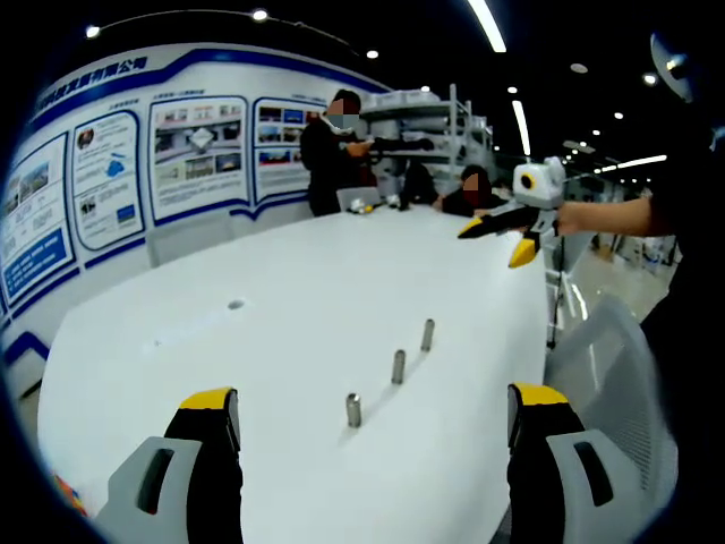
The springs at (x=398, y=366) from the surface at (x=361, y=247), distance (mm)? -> Roughly 588 mm
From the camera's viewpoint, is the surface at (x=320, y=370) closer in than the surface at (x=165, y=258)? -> Yep
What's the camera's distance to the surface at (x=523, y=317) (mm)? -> Roughly 443 mm
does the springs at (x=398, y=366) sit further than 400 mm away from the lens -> Nope
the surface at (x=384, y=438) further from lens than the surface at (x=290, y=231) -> Nope
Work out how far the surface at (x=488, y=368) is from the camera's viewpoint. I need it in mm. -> Roughly 326 mm
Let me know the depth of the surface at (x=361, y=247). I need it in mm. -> Roughly 840 mm
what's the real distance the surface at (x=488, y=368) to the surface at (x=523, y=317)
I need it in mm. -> Roughly 199 mm
